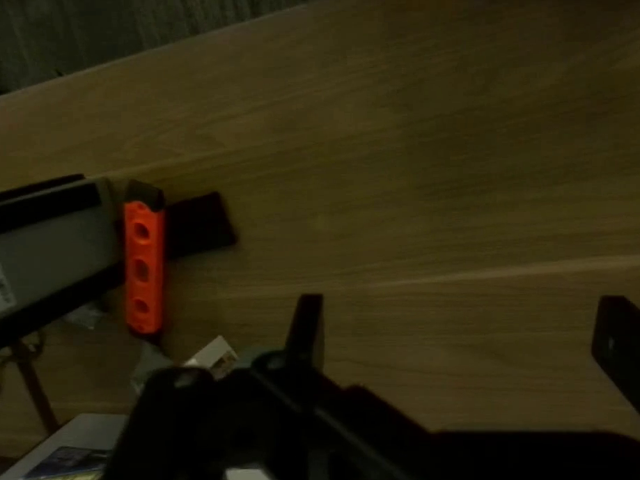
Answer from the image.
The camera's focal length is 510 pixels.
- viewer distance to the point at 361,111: 0.515m.
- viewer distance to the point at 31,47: 1.463m.
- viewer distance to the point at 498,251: 0.506m.
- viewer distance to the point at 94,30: 1.368m.
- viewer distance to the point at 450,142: 0.490m.
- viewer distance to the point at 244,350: 0.686m.
